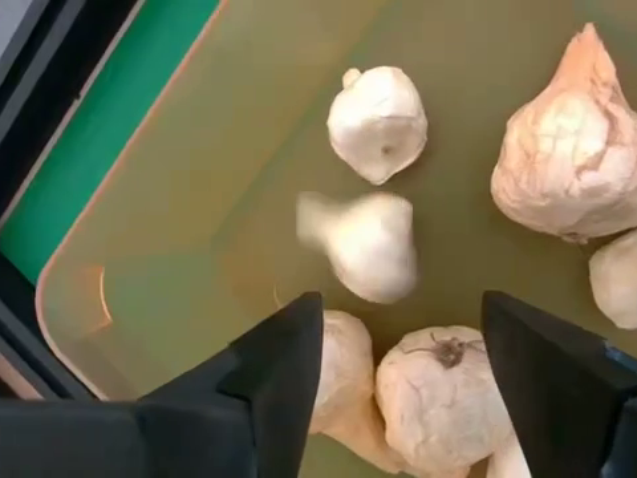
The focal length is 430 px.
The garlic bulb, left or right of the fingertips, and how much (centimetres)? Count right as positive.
-0.9

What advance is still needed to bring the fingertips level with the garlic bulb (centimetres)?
3.6

